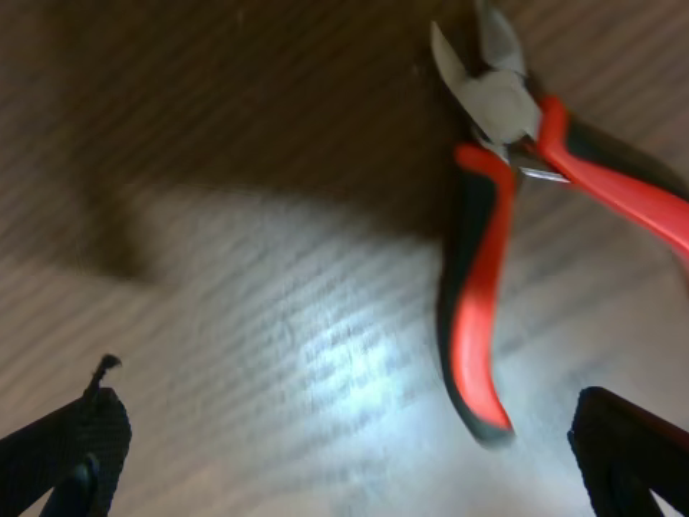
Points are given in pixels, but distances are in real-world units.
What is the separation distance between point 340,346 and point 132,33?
0.299ft

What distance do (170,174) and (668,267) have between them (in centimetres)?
13.0

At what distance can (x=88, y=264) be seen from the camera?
120 millimetres

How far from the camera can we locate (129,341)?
5.02 inches

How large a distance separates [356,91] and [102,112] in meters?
0.059

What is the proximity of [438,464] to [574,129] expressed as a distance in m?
0.103

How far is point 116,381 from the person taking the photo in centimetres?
13.2

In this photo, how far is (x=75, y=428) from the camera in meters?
0.078

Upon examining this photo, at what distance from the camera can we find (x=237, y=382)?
0.133m

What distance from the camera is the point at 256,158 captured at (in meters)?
0.111

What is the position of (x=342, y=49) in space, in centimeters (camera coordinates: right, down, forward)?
(0.0, -4.7, 10.3)

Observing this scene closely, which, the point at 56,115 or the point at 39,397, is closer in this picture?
the point at 56,115

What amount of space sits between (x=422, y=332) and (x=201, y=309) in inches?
2.36

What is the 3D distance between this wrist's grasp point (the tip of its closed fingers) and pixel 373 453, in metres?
0.053

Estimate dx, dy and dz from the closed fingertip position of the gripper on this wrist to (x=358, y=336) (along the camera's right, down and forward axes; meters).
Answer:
(0.004, -0.013, 0.033)

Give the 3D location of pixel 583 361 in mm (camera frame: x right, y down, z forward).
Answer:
(68, 29, 131)

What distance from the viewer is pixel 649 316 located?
0.414 feet

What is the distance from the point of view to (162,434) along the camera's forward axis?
139mm

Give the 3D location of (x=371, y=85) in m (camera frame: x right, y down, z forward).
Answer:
(0.006, -0.039, 0.106)

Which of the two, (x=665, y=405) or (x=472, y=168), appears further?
(x=665, y=405)

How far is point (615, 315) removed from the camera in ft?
0.414

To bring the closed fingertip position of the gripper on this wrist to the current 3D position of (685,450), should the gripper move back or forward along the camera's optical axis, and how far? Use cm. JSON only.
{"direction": "back", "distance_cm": 2.6}

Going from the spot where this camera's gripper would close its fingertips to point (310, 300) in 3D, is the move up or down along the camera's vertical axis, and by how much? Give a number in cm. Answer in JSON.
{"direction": "up", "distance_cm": 2.3}

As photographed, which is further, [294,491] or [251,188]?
[294,491]

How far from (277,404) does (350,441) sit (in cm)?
2.5
